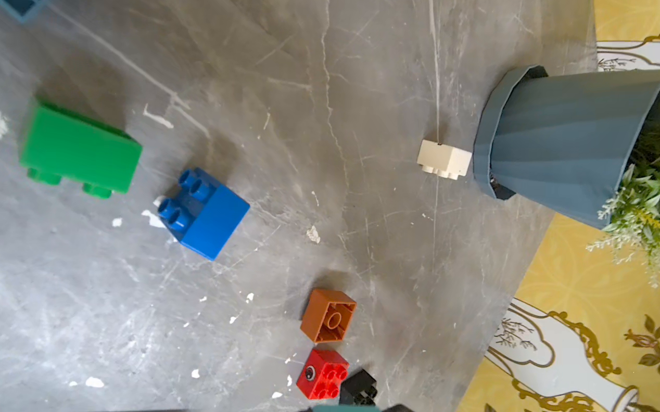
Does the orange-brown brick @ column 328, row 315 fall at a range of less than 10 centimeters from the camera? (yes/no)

No

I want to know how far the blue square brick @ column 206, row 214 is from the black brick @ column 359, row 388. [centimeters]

24.3 centimeters

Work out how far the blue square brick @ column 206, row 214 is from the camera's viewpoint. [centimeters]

16.3 centimeters

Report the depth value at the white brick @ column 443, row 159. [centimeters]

28.5 centimeters

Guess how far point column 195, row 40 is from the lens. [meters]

0.171 meters

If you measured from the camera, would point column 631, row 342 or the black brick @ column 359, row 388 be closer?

The black brick @ column 359, row 388

